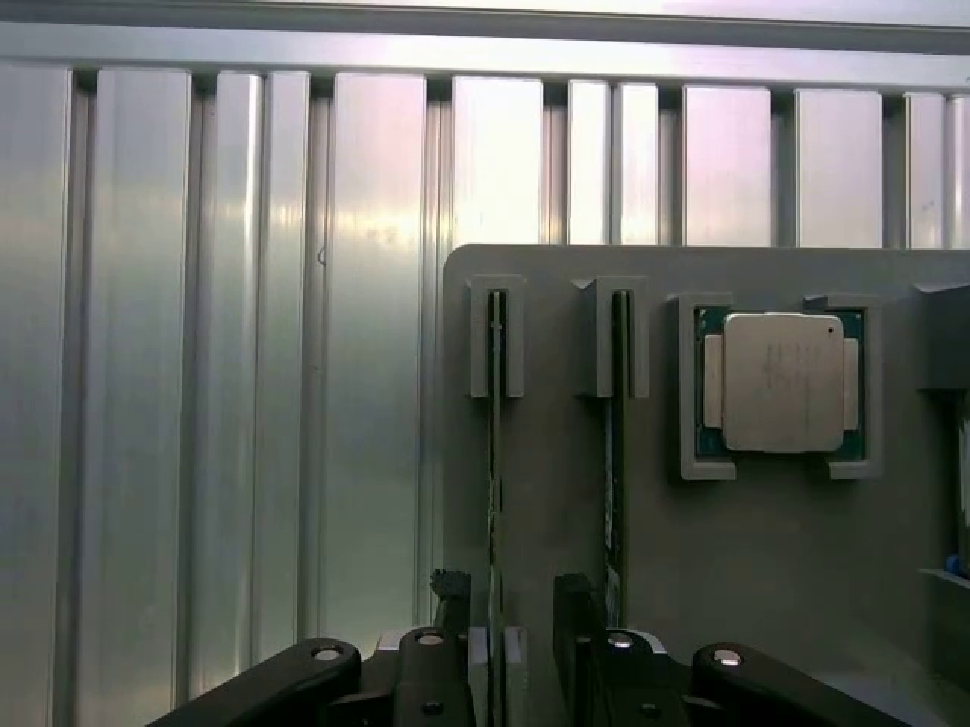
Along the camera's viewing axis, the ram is 17.3 centimetres out.
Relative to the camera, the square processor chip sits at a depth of 18.2 centimetres.
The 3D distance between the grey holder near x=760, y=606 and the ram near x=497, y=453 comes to 10.3 centimetres.
